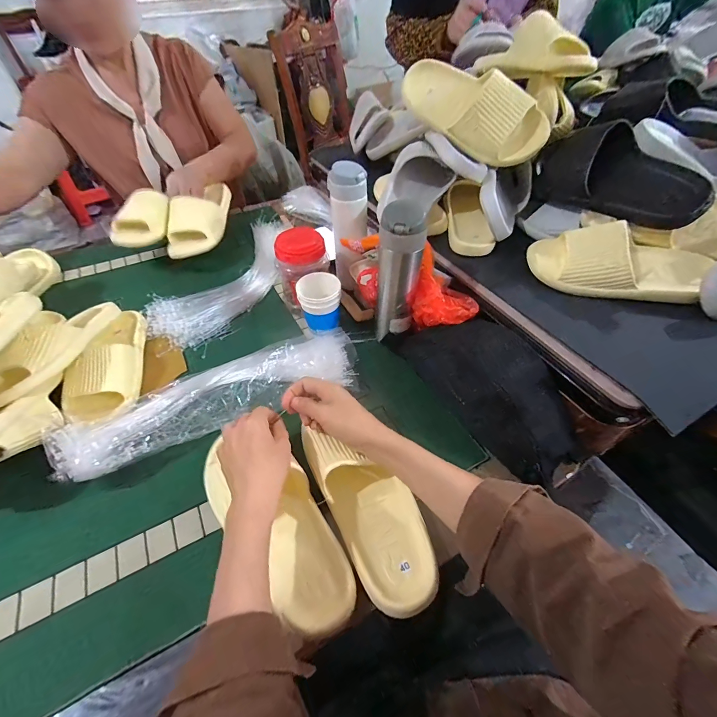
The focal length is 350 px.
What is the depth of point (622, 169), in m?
0.495
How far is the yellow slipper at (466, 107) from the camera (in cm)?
56.9
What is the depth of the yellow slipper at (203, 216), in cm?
77.4
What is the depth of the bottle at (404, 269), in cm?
52.1
